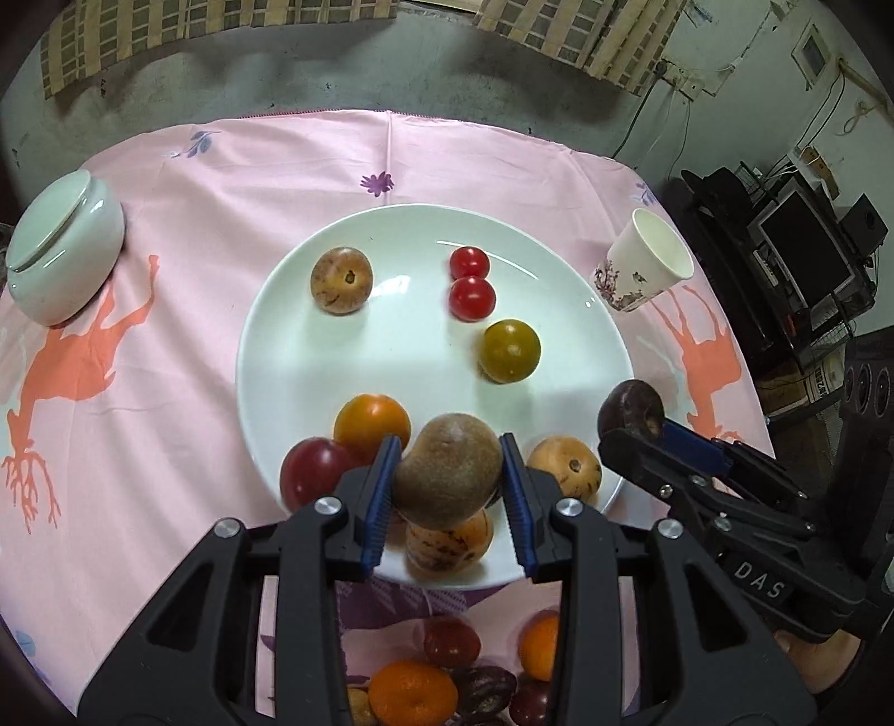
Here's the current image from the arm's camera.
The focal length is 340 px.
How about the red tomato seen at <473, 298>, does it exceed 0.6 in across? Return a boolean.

true

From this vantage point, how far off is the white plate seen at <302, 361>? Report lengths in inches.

Roughly 7.8 in.

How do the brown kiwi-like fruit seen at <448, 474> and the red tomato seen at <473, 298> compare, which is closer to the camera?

It looks like the brown kiwi-like fruit is nearer.

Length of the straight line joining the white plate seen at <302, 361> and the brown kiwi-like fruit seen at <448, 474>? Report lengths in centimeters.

That's roughly 13.8 cm.

